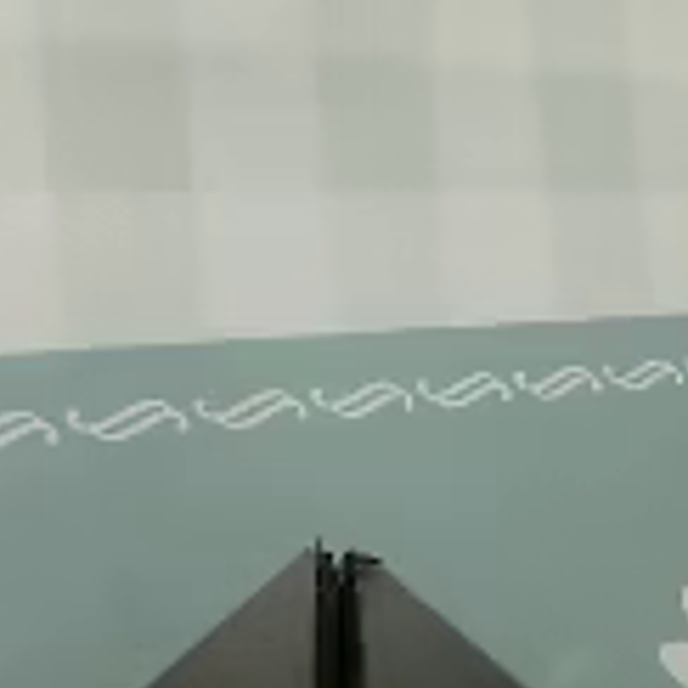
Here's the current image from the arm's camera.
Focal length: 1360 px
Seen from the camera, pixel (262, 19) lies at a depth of 37.0 centimeters.
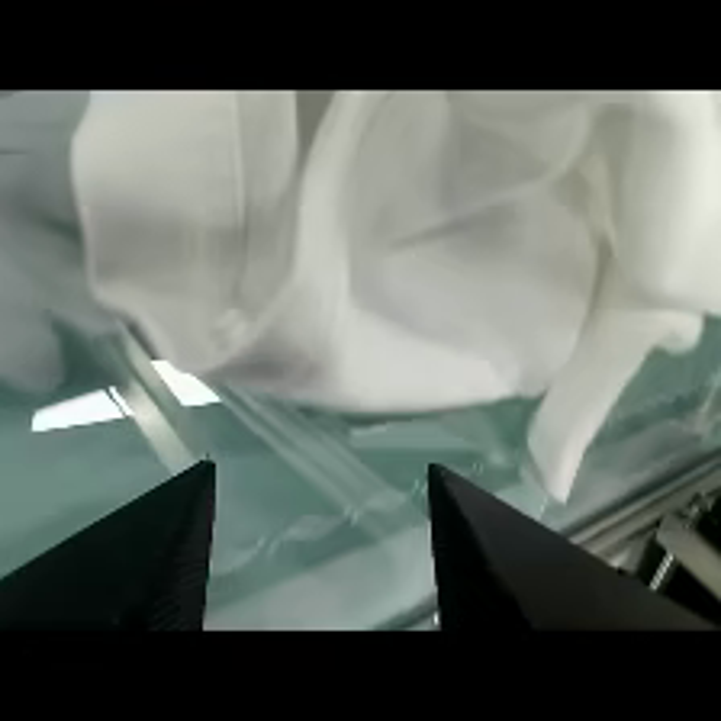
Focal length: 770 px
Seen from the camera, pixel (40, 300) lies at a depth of 14.9 centimeters.
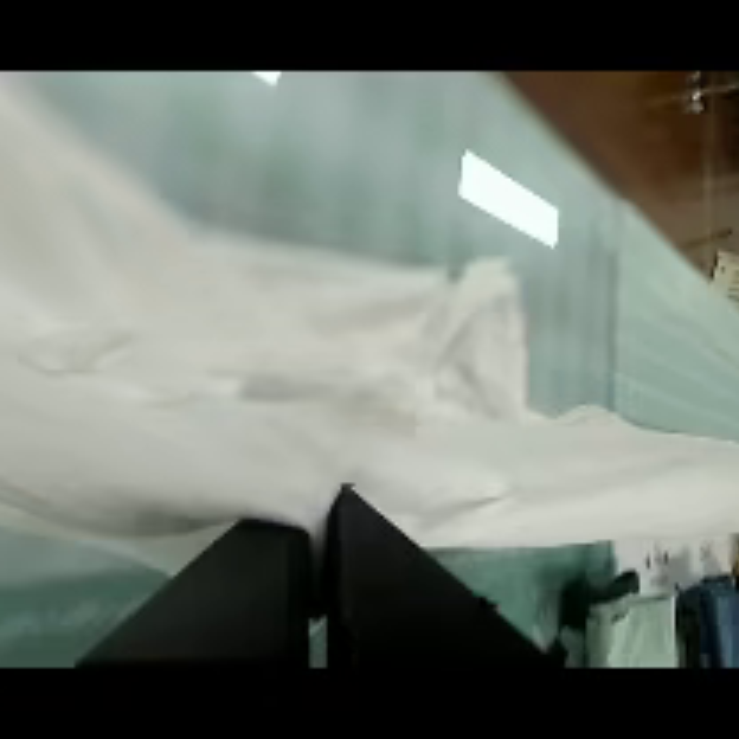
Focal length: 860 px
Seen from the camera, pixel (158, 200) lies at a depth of 43.8 centimeters.
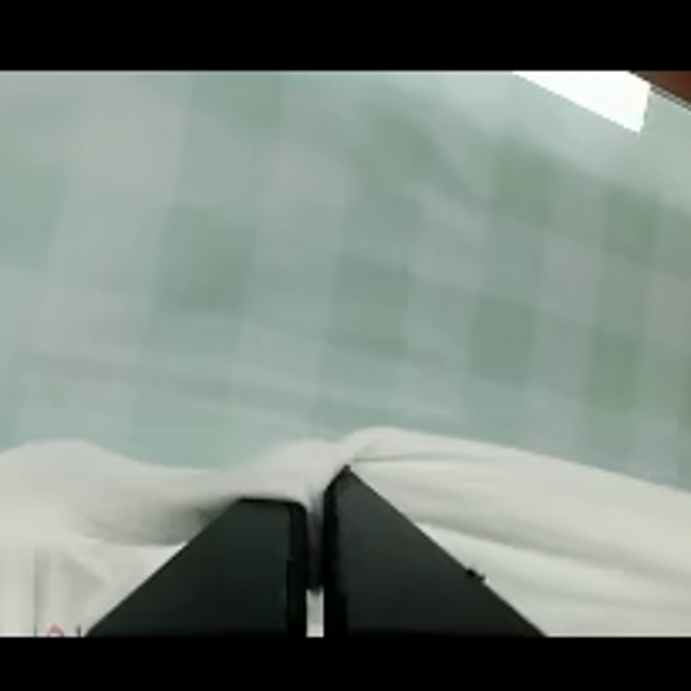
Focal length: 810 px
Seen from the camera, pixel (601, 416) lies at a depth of 42.6 centimeters.
